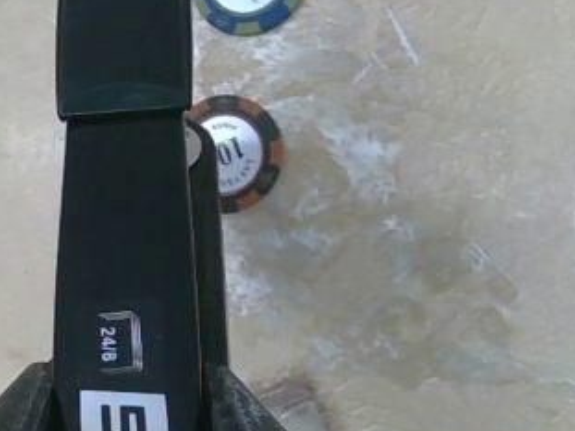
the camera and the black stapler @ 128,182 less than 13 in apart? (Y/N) Y.
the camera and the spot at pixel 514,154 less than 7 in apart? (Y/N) N.
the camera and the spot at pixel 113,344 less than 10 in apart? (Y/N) Y.
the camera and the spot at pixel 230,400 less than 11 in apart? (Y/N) Y.
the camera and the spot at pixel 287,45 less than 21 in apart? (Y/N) Y.
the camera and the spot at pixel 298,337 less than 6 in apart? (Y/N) N.
